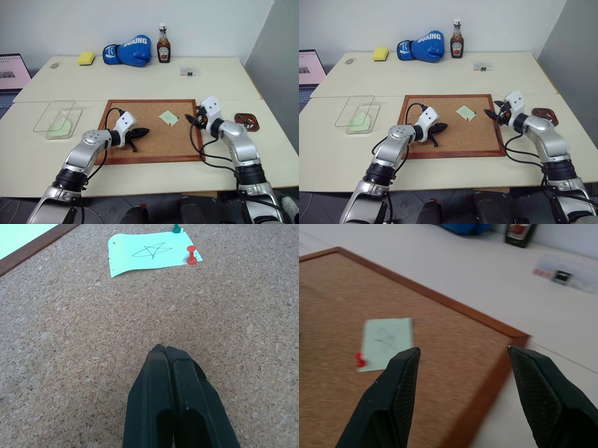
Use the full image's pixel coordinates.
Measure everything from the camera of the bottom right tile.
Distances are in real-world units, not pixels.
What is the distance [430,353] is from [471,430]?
8.3 cm

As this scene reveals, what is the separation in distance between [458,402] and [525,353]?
9.0cm

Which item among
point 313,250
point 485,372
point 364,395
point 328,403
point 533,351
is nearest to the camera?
point 364,395

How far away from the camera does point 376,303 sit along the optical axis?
9.69 inches

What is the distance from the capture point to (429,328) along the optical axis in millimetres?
219

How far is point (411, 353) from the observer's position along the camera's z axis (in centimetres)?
8.8

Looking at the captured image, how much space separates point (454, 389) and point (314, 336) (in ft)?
0.525

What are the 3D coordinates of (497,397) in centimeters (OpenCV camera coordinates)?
(4.6, 5.5, 16.3)

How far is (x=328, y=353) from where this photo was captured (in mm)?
182

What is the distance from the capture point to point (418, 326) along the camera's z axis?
8.68 inches

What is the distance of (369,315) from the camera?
22.7cm

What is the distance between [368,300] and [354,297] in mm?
20

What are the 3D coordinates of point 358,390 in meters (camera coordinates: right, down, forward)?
(-0.075, 0.047, 0.157)

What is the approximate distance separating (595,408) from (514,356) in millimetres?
42

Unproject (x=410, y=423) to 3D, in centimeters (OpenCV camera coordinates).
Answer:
(-1.5, 3.8, 7.9)

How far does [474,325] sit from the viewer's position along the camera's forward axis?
22.9cm

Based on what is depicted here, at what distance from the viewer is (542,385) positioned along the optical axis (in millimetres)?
68

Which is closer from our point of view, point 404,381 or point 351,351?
point 404,381

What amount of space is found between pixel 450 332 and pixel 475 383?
7.1cm

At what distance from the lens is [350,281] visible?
0.922ft

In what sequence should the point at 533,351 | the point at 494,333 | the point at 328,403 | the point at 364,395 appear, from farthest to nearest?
1. the point at 494,333
2. the point at 328,403
3. the point at 533,351
4. the point at 364,395

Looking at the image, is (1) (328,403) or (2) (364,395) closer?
(2) (364,395)

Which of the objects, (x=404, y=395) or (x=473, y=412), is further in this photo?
(x=473, y=412)
